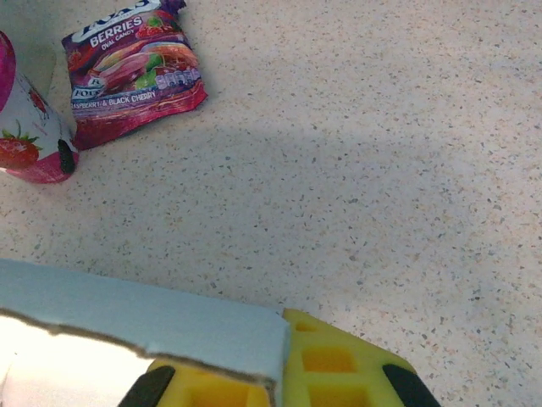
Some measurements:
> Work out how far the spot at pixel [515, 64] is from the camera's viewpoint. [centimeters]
28.4 cm
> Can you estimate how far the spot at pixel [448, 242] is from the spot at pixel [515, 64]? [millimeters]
180 mm
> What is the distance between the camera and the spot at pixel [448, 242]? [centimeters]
23.0 cm
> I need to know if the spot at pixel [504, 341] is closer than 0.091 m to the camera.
No
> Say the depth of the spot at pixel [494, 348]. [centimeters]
20.1 cm
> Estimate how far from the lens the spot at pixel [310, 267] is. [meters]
0.235 m
